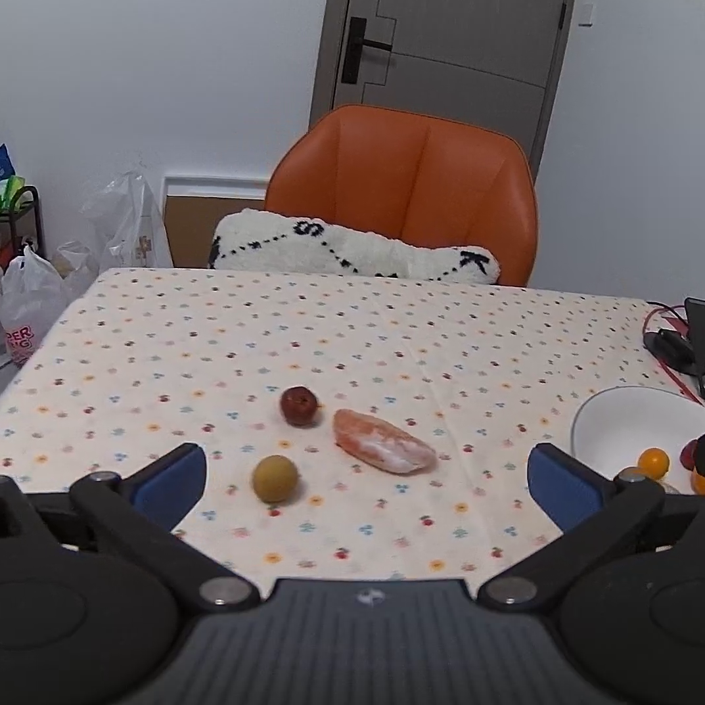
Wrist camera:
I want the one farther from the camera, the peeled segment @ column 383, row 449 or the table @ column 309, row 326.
table
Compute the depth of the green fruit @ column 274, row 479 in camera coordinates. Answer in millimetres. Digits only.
262
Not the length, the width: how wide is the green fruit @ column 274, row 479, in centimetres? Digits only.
2.8
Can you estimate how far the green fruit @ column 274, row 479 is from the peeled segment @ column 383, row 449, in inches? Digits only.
2.9
